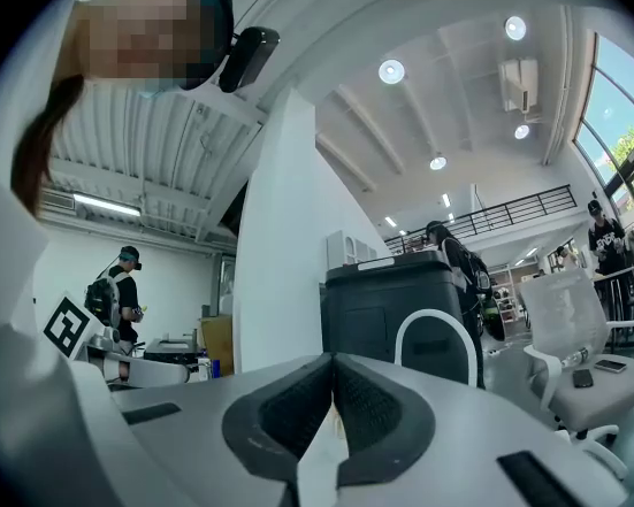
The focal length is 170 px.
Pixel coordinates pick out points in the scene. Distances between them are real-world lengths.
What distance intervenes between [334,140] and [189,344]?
5581 mm

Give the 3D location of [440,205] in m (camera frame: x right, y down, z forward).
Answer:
(3.979, -1.663, 4.850)

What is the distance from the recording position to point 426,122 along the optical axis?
3.68 metres

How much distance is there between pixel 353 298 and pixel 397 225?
6147mm

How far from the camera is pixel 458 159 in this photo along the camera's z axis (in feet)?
13.67

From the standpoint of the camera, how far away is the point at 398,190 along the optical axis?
550.7 centimetres

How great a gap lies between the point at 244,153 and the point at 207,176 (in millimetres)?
965

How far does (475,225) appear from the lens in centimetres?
396.6

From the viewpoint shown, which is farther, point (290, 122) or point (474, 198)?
point (474, 198)

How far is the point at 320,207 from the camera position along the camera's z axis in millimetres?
2419

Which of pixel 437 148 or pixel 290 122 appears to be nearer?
pixel 290 122

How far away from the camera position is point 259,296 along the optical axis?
545 mm

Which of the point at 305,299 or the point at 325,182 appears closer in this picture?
the point at 305,299

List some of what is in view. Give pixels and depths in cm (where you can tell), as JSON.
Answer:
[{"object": "ribbed white ceiling", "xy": [467, 44]}, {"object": "white office chair", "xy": [585, 320]}, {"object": "railed balcony", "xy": [503, 217]}, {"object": "dark cabinet", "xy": [376, 290], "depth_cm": 60.5}, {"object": "broad white pillar", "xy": [279, 238], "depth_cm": 62.4}]

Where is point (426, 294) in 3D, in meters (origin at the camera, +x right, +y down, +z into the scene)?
(0.370, 0.137, 0.514)

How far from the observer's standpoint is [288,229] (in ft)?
2.19

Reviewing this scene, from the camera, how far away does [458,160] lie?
13.668 feet

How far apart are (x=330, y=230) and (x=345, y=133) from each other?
376.3 cm
